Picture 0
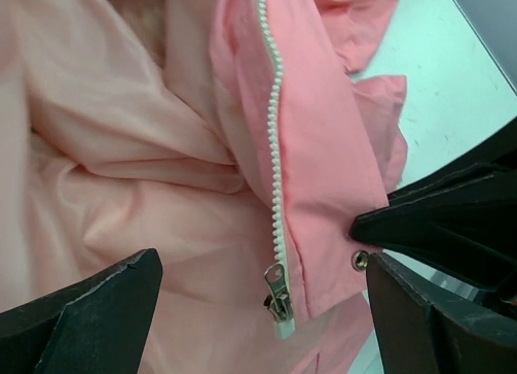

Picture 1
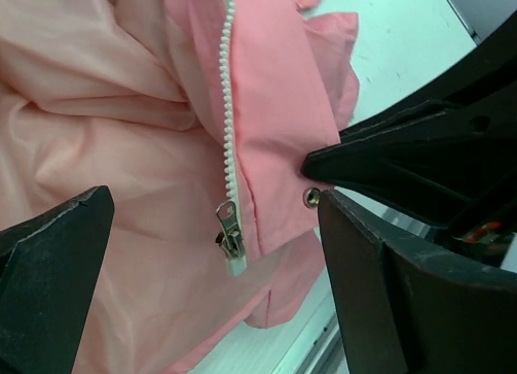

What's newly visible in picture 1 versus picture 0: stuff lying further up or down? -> Down.
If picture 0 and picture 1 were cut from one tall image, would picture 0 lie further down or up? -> Up.
